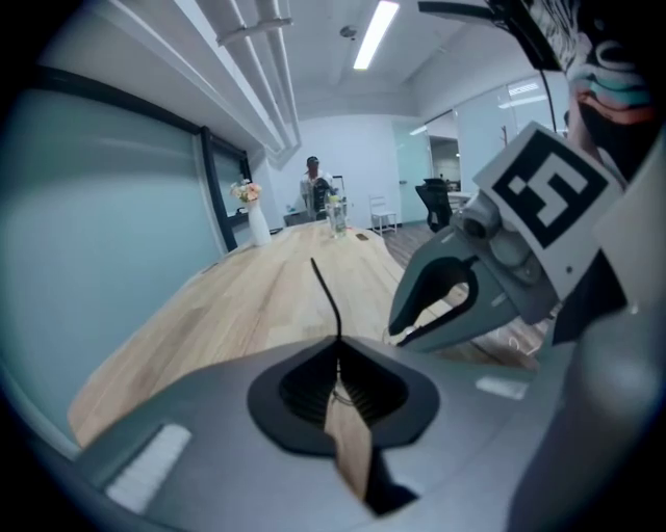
Prompt: Looking at this photo, what's the depth of the surface at 219,250 in mm? Leave out the unit.
Response: 1164

Prompt: Compute the depth of the wooden desk at 238,312 in camera coordinates. Give it in mm. Leave out the unit. Not visible? Then just say "absent".
Response: 275

